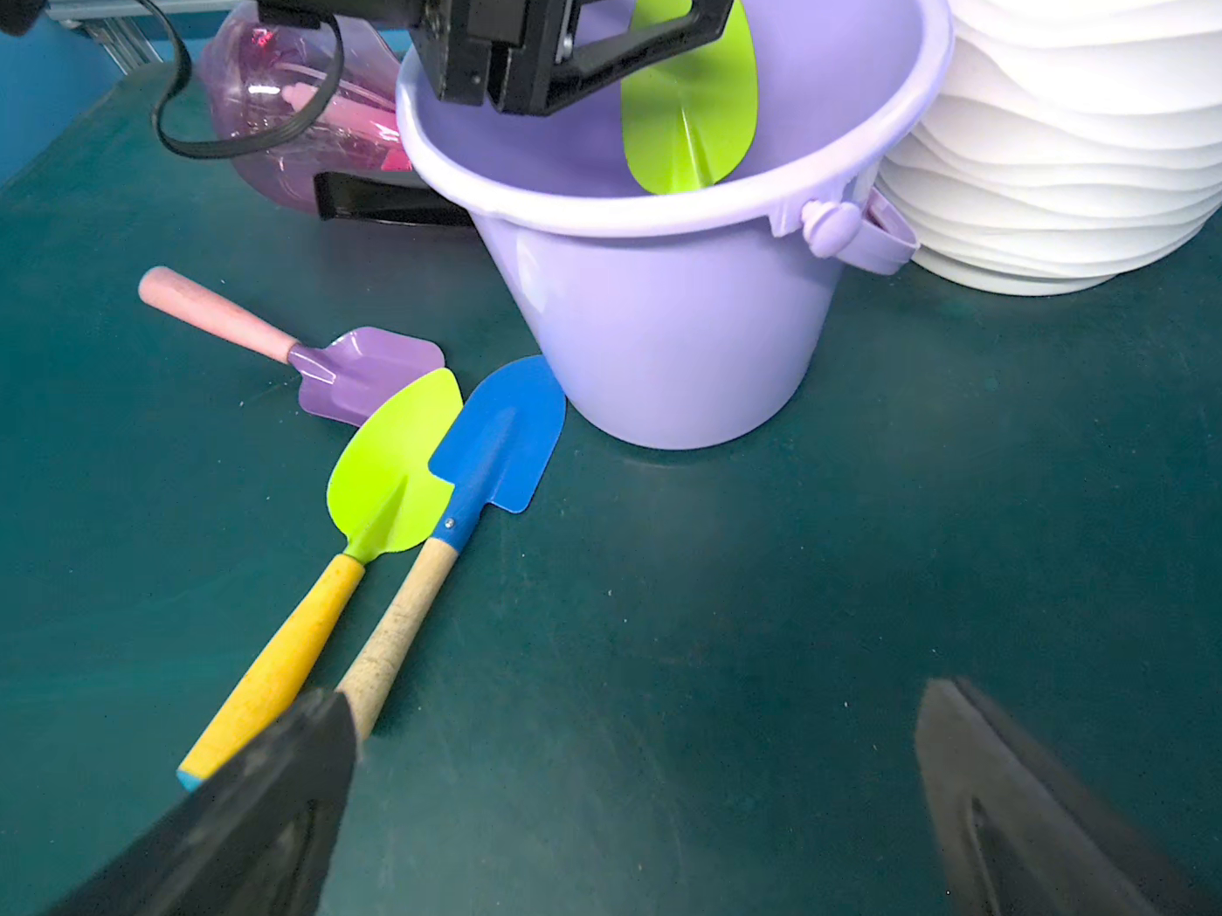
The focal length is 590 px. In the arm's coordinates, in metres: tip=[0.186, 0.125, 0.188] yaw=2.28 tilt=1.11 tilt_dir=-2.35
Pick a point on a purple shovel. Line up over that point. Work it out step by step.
Purple shovel: pixel (365, 369)
Going straight down, the gripper lands at: (690, 827)
Error right in the picture ≈ -0.197 m
Error up in the picture ≈ 0.235 m
Picture right, in the arm's axes = (cos(yaw), sin(yaw)) = (cos(2.28), sin(2.28)) = (-0.651, 0.759)
Picture up, in the arm's axes = (-sin(yaw), cos(yaw)) = (-0.759, -0.651)
Move = error right × picture right + error up × picture up = -0.197 × (-0.651, 0.759) + 0.235 × (-0.759, -0.651) = (-0.050, -0.303) m
Goal = tip + move = (0.186, 0.125) + (-0.050, -0.303) = (0.136, -0.178) m
Distance to move = √((-0.050)² + (-0.303)²) = 0.307 m
Lined up before the move (within 0.02 m)? 0.307 ≥ 0.02, so no
